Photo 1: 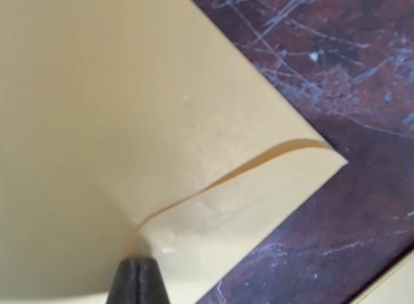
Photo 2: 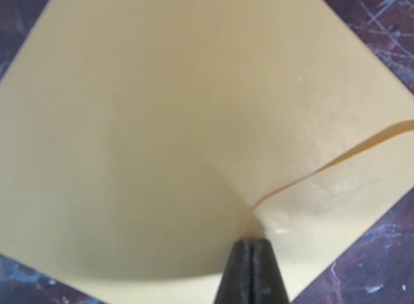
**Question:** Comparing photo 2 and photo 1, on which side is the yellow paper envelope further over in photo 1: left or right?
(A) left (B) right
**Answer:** A

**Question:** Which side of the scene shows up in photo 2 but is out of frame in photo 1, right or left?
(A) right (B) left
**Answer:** B

